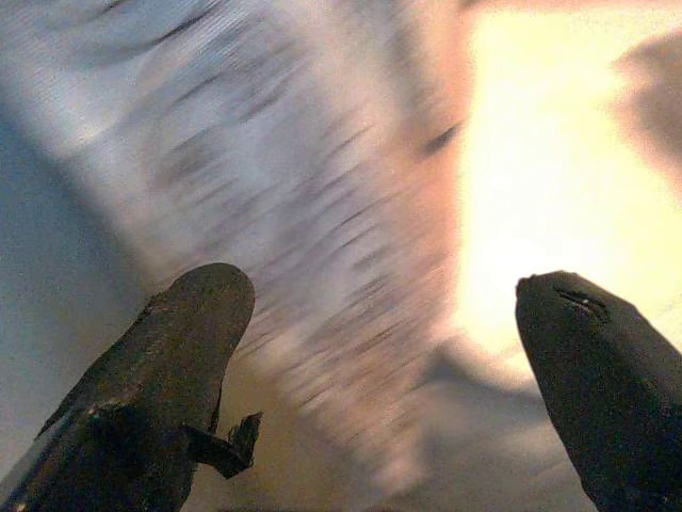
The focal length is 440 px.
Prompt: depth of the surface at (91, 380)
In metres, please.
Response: About 0.063m

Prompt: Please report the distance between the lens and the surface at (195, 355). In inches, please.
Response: About 2.9in

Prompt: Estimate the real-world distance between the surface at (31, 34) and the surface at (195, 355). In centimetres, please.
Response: About 14.3cm

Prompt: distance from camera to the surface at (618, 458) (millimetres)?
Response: About 67mm

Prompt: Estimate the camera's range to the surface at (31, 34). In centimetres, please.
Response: About 14.7cm

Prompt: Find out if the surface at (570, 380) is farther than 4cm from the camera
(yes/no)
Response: Yes

